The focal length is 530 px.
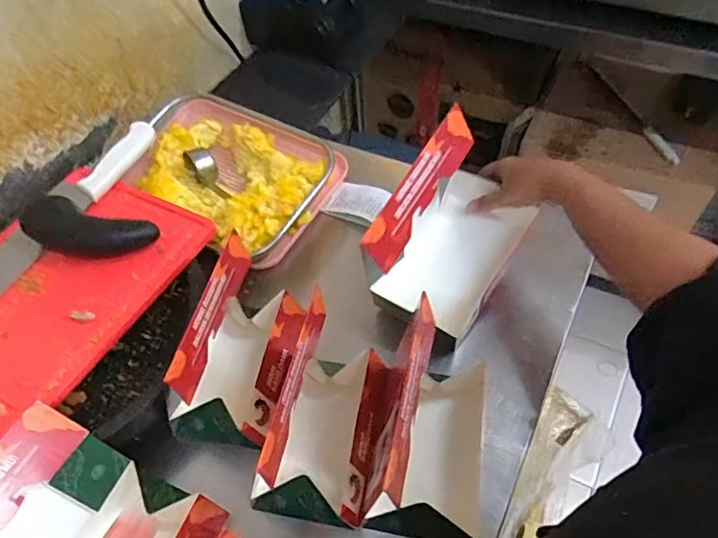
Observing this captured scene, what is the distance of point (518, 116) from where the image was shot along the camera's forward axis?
4.388 feet

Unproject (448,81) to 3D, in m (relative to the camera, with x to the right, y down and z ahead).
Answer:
(0.207, -0.431, 1.296)

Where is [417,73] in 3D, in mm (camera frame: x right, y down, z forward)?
(137, -455, 1312)

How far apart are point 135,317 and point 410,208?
1.043 ft

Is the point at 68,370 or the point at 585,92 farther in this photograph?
the point at 585,92

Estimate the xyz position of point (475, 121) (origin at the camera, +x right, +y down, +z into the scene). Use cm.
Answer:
(29.2, -36.4, 139.3)

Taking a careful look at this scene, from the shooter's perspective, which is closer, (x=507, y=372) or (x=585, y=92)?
(x=507, y=372)

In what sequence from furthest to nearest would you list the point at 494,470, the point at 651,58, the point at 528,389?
the point at 651,58
the point at 528,389
the point at 494,470

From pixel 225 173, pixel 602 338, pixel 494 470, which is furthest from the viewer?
pixel 602 338

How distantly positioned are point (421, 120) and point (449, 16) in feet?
1.183

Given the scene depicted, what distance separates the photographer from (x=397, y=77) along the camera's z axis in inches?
53.13

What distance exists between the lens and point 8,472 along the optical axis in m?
0.415

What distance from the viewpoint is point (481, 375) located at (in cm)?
57.4

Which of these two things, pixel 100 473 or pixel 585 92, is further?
pixel 585 92

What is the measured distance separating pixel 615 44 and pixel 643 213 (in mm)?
447

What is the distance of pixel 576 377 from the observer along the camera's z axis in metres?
1.436

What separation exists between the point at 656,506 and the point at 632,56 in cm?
87.0

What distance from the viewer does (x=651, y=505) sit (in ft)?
1.289

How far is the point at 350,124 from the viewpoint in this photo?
129.0 cm

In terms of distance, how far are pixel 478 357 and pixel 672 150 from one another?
0.881 m

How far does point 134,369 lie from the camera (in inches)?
22.17

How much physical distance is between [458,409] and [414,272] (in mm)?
186

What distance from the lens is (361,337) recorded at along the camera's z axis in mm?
638
